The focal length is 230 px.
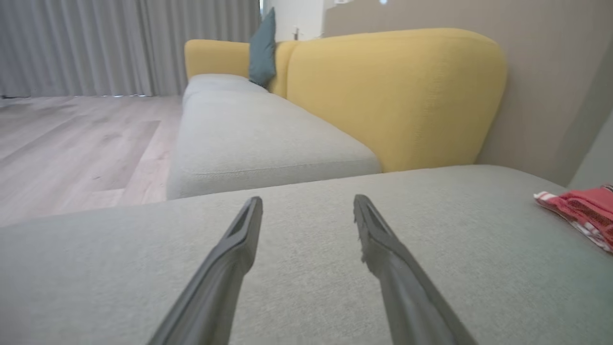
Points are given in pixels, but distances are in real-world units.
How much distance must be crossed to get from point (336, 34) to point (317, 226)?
1583 mm

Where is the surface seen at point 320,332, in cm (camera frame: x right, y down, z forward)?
(1.1, 11.4, 17.6)

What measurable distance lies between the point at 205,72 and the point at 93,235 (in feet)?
8.65

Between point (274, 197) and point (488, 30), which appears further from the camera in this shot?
point (488, 30)

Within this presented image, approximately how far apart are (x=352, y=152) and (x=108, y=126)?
81.49 inches

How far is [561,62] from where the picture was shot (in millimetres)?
549

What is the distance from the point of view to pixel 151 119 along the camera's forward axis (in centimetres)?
204.1

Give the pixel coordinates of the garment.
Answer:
[582, 210]

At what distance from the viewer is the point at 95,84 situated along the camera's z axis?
2767 millimetres

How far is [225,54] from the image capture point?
2.40 meters

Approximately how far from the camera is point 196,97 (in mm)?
1206

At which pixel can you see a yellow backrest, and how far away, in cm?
[392,96], 66.9 cm

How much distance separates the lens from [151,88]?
296.5 cm

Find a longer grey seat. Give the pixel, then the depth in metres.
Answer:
[258, 139], 0.625 metres

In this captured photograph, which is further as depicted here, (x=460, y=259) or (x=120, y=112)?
(x=120, y=112)

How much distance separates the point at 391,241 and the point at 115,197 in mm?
1217

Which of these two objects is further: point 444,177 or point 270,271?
point 444,177

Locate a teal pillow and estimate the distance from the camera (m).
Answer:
(263,47), 1.637 m

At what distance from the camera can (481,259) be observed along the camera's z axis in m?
0.25

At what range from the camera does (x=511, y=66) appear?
2.130 feet

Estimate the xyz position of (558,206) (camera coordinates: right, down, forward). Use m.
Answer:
(0.390, 0.036, 0.344)
